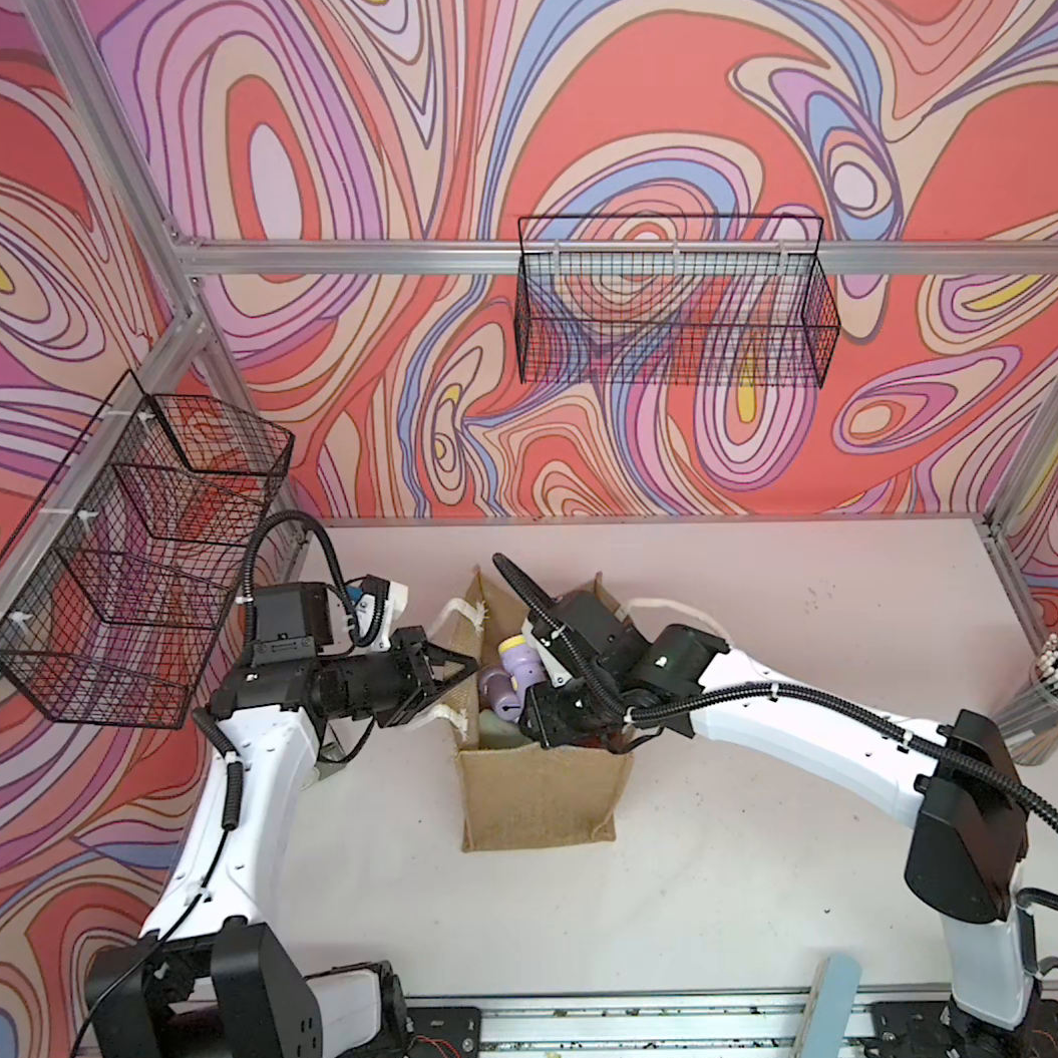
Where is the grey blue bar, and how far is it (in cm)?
(838, 973), 77.3 cm
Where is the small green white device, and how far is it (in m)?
(325, 768), 0.928 m
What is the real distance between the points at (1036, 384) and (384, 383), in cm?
94.8
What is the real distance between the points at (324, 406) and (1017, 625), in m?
1.084
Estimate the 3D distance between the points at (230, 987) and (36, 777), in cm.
48.1
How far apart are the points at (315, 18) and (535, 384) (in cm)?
46.9
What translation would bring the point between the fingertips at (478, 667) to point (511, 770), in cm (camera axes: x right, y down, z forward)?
4.4, 9.5, -6.1
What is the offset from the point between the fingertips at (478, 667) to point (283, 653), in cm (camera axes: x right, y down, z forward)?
-13.7, -2.8, -15.7
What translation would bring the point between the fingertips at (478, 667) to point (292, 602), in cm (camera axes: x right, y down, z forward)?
-13.2, -7.2, -15.3
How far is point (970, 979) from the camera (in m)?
0.621
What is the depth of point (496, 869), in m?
0.876
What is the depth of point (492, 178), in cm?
86.4
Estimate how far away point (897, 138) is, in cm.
83.5
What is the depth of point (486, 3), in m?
0.744
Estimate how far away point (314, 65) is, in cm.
77.6
